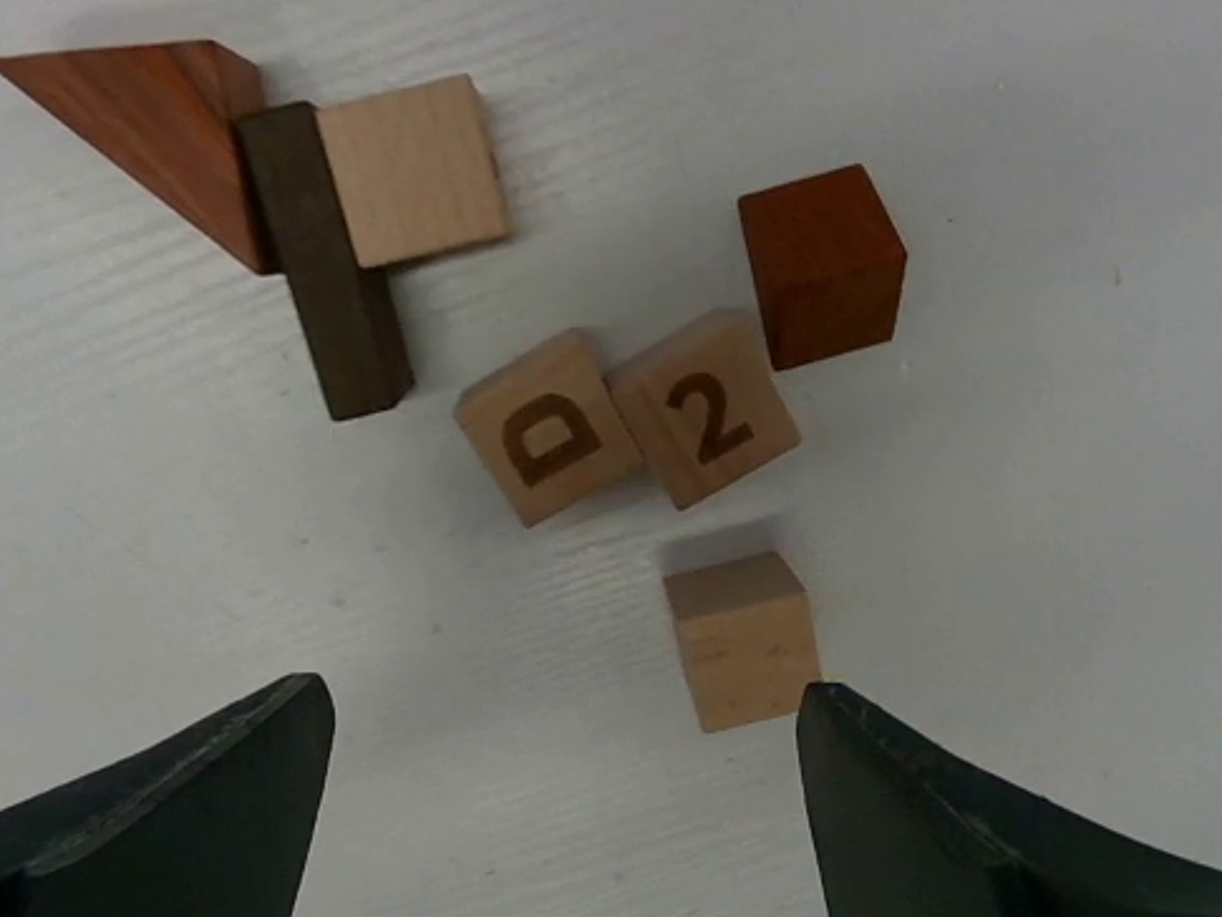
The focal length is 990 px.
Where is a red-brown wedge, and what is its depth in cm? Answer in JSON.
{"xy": [147, 107], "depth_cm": 17.8}
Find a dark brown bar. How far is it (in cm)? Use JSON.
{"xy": [326, 258], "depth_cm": 18.9}
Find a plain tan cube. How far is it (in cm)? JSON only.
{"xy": [744, 638], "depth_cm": 22.1}
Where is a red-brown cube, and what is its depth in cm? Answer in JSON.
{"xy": [822, 265], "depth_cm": 20.7}
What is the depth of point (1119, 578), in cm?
25.3
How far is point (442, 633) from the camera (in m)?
0.248
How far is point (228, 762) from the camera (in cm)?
11.1
